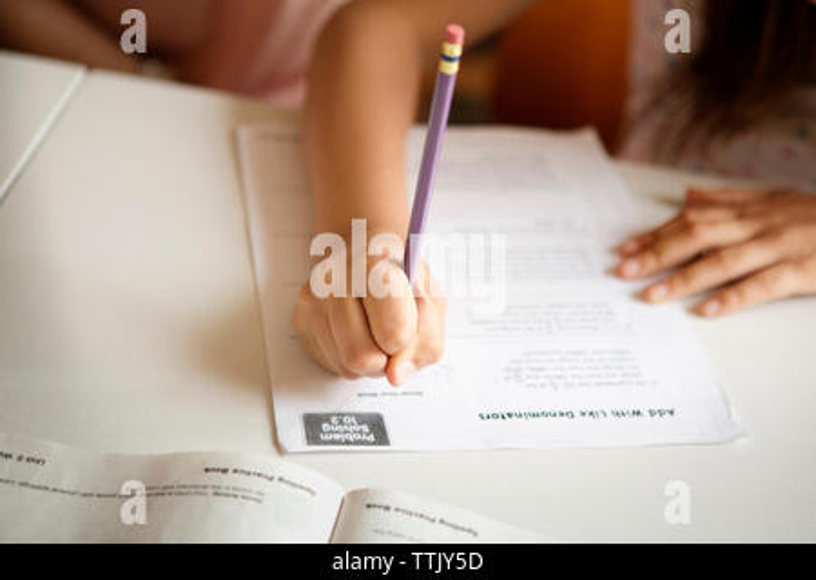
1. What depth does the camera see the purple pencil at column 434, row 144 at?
57.3 centimeters
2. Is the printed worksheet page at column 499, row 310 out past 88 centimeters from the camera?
no
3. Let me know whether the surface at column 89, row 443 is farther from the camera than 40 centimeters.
yes
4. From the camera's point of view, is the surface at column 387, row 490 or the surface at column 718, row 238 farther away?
the surface at column 718, row 238
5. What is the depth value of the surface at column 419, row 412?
63.3 centimeters
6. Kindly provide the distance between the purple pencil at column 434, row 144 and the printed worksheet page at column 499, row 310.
15.2 centimeters
